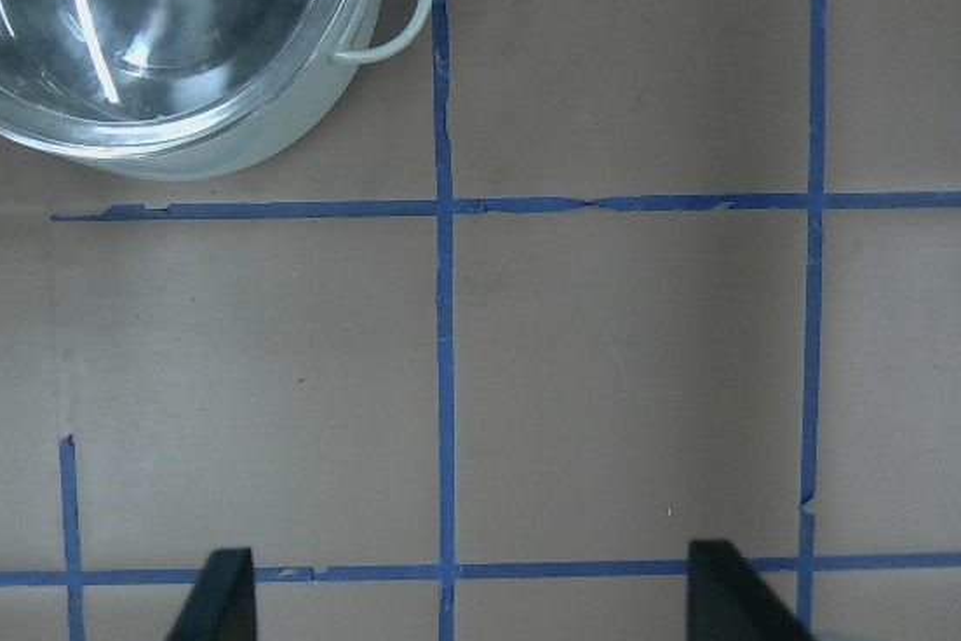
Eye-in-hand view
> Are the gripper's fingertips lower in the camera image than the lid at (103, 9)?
yes
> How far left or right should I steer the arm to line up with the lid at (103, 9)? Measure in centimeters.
left 17.3 cm
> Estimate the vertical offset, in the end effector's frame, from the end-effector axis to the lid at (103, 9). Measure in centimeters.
up 17.5 cm
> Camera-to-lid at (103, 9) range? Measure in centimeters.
42.3 cm
